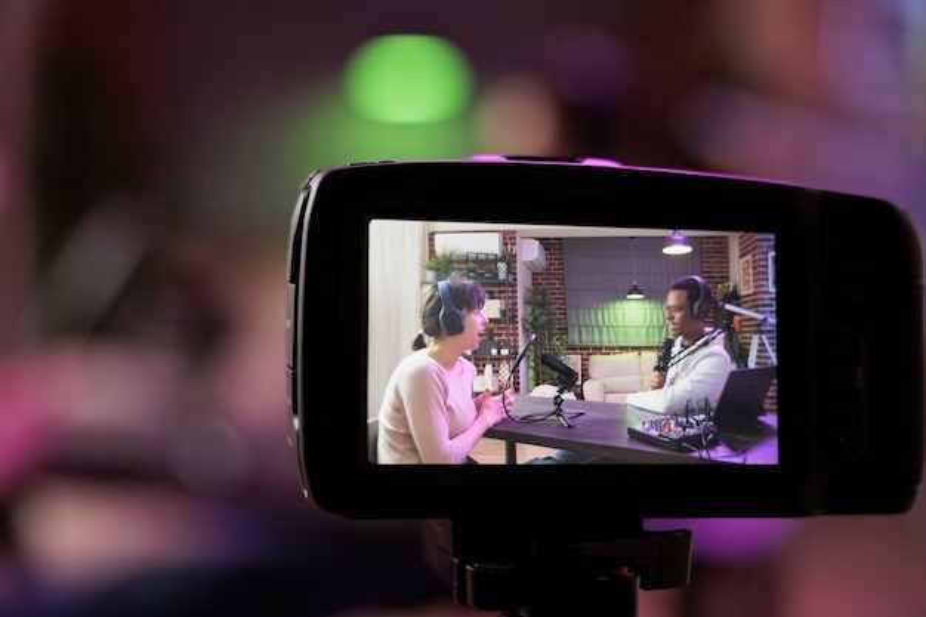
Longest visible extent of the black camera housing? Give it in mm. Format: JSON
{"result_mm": 172}

